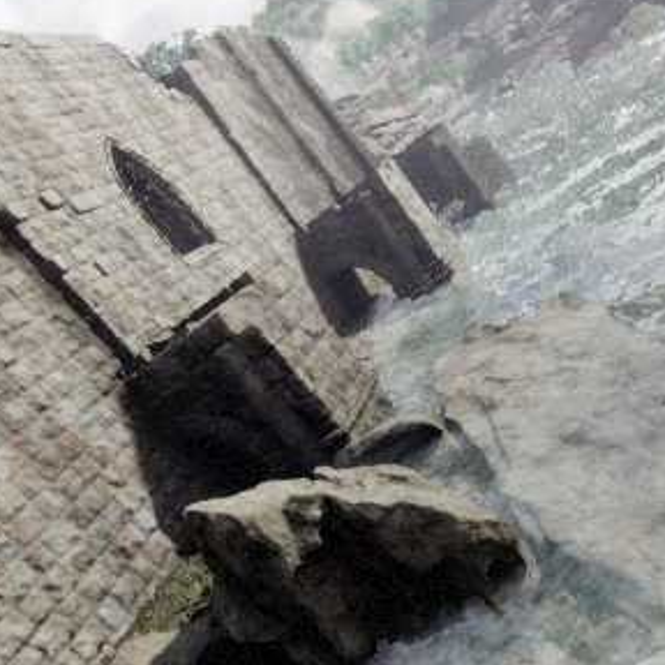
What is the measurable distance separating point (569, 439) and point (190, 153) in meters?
14.2

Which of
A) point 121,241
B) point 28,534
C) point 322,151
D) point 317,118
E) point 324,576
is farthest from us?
point 317,118

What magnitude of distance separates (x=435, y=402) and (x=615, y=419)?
4.75 meters

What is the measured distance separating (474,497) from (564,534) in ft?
7.70

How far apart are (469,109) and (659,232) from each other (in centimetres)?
4871

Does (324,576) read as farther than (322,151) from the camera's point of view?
No

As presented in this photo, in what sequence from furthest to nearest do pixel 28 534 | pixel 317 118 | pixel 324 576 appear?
pixel 317 118
pixel 28 534
pixel 324 576

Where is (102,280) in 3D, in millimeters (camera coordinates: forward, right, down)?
(14218, -4070, -894)

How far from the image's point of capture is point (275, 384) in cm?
1262

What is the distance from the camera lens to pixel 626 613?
6758mm

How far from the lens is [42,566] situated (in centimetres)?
1046

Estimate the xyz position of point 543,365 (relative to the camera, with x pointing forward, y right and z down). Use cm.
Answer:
(1113, 331, 54)

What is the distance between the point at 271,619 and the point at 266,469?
245 inches

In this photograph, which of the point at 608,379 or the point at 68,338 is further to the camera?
the point at 68,338

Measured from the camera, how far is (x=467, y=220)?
88.8ft

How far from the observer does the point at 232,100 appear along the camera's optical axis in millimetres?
24027

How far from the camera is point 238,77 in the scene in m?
25.7

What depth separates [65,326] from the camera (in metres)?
13.4

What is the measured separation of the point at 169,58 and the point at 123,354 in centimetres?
4246

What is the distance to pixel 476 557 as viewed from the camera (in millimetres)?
7275

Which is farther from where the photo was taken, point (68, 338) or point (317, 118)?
point (317, 118)

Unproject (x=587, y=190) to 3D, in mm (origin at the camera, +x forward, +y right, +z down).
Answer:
(22736, 8126, -4448)

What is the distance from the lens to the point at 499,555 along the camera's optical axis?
732 centimetres
